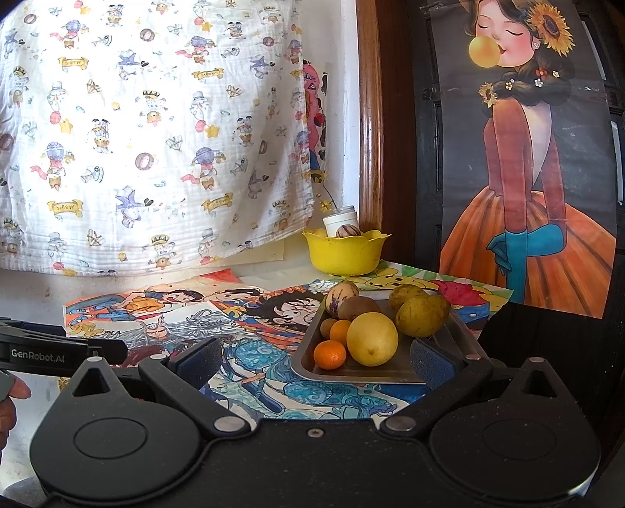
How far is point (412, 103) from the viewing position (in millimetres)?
862

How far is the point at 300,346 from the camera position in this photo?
31.8cm

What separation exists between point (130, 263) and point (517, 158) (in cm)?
102.1

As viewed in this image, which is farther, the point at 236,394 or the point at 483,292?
the point at 483,292

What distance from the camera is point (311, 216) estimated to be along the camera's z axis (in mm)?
770

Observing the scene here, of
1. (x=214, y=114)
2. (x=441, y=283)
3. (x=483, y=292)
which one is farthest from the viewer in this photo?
(x=441, y=283)

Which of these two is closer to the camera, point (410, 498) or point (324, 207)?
point (410, 498)

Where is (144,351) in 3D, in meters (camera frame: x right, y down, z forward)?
(-0.189, 0.090, 0.274)

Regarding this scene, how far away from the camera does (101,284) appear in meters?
0.449

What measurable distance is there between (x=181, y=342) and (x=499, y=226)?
873 millimetres

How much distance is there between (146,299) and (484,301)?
0.644 m

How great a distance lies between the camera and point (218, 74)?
0.501m

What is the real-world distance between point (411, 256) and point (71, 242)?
96.9cm

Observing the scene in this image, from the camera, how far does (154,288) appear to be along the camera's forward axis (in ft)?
1.725

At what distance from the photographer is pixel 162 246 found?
0.492m

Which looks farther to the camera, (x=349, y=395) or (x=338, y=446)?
(x=349, y=395)

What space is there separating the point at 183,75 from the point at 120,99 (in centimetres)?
14.2

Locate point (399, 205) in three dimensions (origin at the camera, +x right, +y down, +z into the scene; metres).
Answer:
(0.261, -0.201, 0.871)

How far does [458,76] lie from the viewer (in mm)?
732

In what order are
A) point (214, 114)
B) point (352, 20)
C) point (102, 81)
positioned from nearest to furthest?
point (102, 81)
point (214, 114)
point (352, 20)

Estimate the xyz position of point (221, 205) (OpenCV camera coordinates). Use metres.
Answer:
(-0.191, -0.130, 0.560)

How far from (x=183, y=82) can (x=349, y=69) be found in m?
0.561

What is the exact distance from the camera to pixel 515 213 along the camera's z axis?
71.6 centimetres
